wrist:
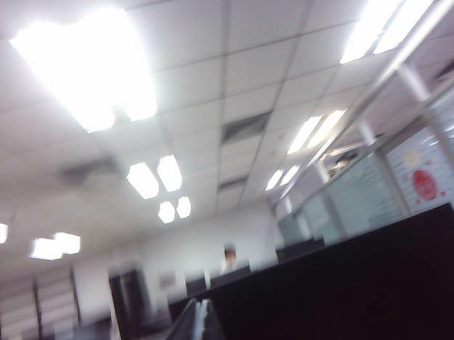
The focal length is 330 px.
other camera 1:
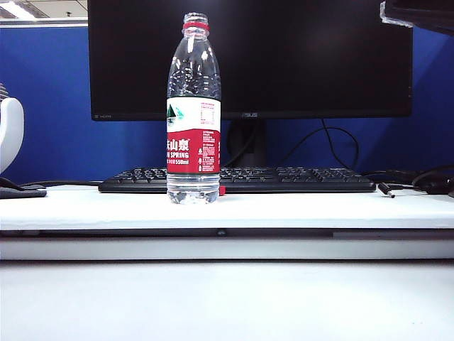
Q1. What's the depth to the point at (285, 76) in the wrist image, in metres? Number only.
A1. 2.98

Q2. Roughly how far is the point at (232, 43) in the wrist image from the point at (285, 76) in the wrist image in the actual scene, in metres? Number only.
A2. 0.80

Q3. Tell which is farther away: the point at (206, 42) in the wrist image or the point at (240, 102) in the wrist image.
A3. point at (240, 102) in the wrist image

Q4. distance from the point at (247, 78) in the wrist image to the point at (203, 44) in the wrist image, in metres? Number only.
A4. 0.64

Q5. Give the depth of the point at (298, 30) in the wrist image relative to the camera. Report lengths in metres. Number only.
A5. 2.46

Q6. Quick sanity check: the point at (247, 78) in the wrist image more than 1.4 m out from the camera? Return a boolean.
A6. true

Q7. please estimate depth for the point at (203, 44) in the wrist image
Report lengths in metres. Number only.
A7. 2.26

